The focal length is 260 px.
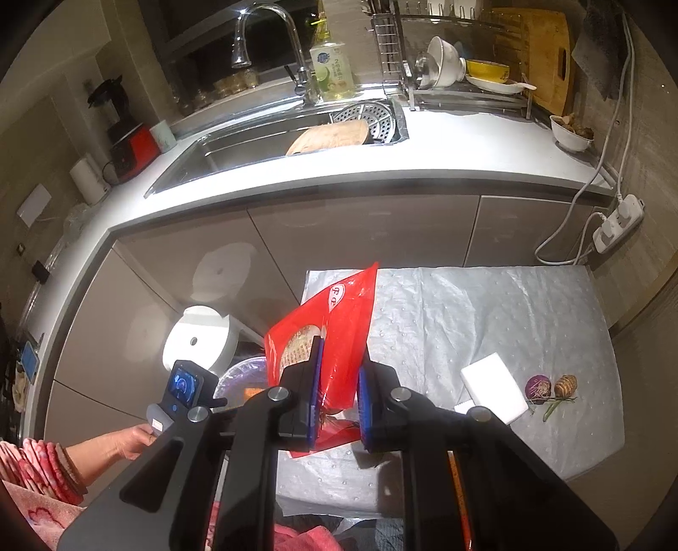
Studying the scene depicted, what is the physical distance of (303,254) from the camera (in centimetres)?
59.1

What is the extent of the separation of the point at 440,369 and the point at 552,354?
0.651ft

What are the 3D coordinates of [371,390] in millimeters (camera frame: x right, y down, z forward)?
(11, 36, 80)

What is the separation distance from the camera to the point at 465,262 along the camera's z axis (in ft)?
1.782

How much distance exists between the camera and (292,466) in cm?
28.9

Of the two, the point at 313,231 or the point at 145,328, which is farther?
the point at 145,328

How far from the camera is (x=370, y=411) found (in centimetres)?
7.1

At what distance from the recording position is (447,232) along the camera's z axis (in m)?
0.480

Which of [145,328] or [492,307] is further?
[145,328]

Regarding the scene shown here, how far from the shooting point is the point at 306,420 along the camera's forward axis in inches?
2.71

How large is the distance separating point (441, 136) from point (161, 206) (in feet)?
2.118

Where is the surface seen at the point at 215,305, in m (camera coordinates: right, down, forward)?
(-0.449, 0.097, 0.872)

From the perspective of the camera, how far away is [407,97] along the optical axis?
0.551m

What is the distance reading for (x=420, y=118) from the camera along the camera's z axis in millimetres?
512

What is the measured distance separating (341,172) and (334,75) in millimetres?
506

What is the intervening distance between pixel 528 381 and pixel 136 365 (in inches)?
41.15

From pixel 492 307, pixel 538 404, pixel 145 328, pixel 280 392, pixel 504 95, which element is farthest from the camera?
pixel 145 328

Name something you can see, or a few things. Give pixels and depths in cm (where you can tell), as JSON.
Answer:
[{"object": "white foam block", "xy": [491, 388], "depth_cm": 27.5}, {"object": "purple onion", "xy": [537, 388], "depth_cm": 26.6}, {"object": "steel sink", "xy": [255, 147], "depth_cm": 83.1}, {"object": "red plastic bag", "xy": [340, 323]}]
